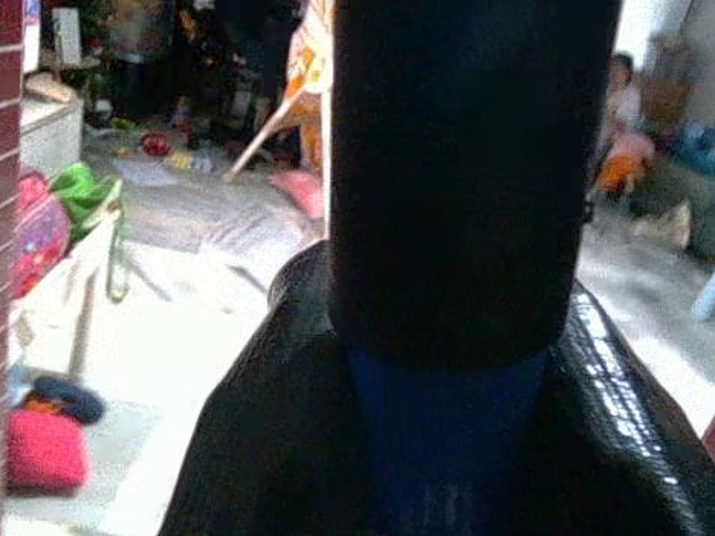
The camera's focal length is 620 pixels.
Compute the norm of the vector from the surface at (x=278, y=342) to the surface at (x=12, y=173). 25 inches
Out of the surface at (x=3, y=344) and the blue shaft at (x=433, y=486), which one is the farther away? The surface at (x=3, y=344)
